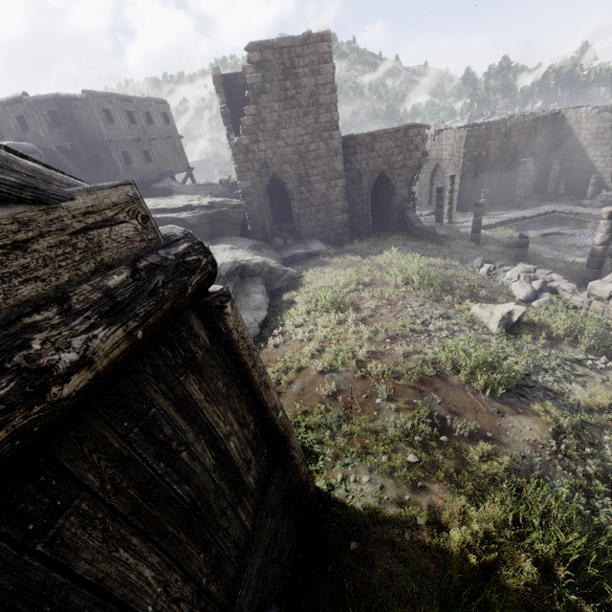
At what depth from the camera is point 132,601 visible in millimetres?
1455

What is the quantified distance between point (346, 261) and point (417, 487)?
11.6m

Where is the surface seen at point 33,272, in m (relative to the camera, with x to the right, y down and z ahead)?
(-1.10, -0.14, 1.24)

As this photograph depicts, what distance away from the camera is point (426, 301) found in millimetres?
10070

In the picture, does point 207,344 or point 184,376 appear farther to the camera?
point 207,344

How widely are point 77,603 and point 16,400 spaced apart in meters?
0.93

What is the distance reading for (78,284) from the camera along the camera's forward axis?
1401 mm

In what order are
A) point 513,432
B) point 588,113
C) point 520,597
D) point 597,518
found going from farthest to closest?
point 588,113 → point 513,432 → point 597,518 → point 520,597

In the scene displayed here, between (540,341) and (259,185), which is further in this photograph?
(259,185)

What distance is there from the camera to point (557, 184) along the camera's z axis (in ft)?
96.8

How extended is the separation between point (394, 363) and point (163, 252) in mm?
6025

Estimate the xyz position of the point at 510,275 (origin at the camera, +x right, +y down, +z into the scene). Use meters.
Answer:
(8.51, -1.26, 12.75)

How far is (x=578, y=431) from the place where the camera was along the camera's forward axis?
5637 mm

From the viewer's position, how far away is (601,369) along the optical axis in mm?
7773

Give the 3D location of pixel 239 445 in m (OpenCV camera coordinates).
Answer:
(-0.55, 1.14, 2.52)

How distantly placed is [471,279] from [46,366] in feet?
44.7

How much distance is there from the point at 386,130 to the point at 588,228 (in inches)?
632

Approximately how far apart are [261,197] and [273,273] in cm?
638

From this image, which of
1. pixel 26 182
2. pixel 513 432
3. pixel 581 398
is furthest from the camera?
pixel 581 398

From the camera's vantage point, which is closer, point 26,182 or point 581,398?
point 26,182

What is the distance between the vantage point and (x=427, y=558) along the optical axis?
11.6ft

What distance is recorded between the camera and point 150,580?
61.2 inches

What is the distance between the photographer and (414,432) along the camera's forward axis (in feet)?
17.1
